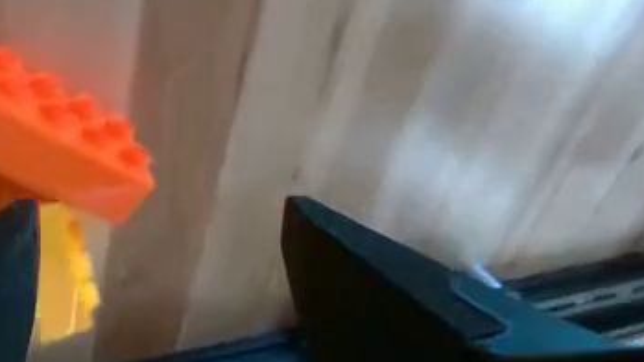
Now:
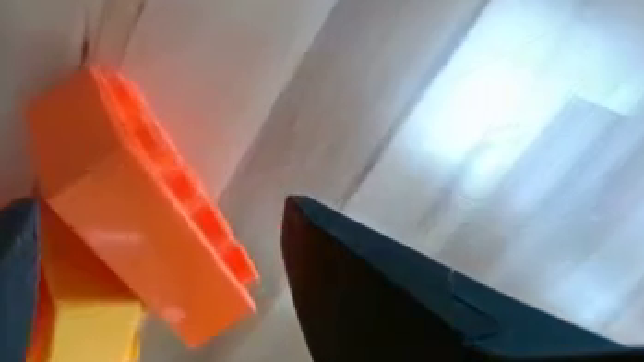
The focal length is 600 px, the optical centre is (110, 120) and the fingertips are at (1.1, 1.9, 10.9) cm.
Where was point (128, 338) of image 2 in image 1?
[65, 230]
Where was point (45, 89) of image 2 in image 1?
out of view
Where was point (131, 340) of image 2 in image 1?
[69, 230]
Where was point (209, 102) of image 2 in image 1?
[84, 44]
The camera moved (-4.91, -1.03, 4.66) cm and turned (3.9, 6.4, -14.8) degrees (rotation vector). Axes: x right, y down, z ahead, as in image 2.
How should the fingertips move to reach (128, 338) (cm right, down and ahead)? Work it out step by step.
Match in image 1: (65, 230)
Lens distortion: small
Corrected for the turn = (65, 230) rotated by (-3.9, -6.4, 14.8) degrees = (-37, 250)
Shift in x = -37 - 128 = -165 px
Pixels from centre = -37 - 110 = -147 px
Depth = (focal length * move right - pixels from centre * move ahead) / shift = (600 * (-4.91) - (-147) * 4.66) / (-165) = (-2946 - (-685.02)) / (-165) = -2260.98 / (-165) = 13.7 cm
Right of the camera = (x - centre x) * depth / focal length = (128 - 110) * 13.7 / 600 = 0.4 cm
Down from the camera = (y - centre y) * depth / focal length = (338 - 120) * 13.7 / 600 = 5.0 cm
From the fingertips = (right, down, depth) - fingertips = (0.4, 5.0, 13.7) - (1.1, 1.9, 10.9) = (-0.7, 3.1, 2.8) cm
Between the fingers? no
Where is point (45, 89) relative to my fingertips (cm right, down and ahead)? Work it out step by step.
Match in image 1: out of view, so can't triangulate
Depth by eye: about 13.0 cm
Right of the camera = (x - centre x) * depth / focal length = (45 - 110) * 13.0 / 600 = -1.4 cm
Down from the camera = (y - centre y) * depth / focal length = (89 - 120) * 13.0 / 600 = -0.7 cm
From the fingertips = (right, down, depth) - fingertips = (-1.4, -0.7, 13.0) - (1.1, 1.9, 10.9) = (-2.5, -2.6, 2.1) cm
Between the fingers? no
